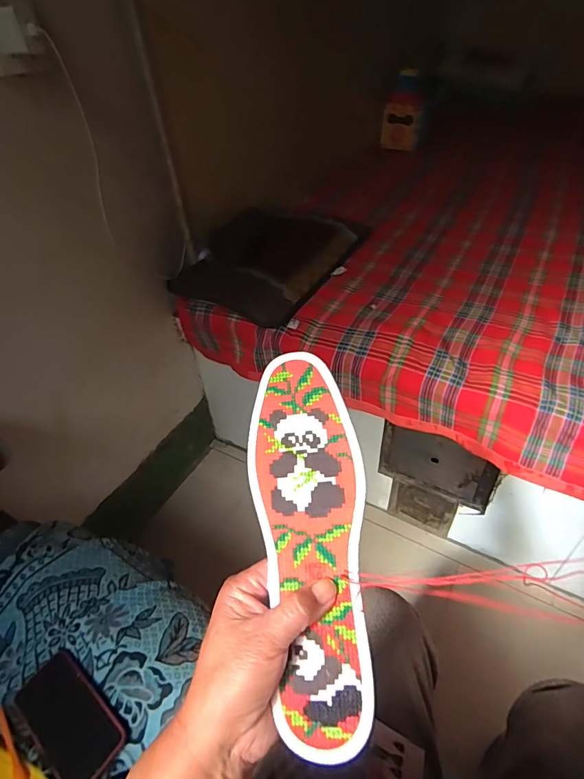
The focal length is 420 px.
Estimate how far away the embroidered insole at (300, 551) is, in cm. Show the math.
Edges: (292, 352), (337, 765)
Physical size ≈ 26.9 cm
Size in the image = √((337 - 292)² + (765 - 352)²) = 415 px
Depth = focal length × physical size / size in the image = 420 × 26.9 / 415 = 27.2 cm
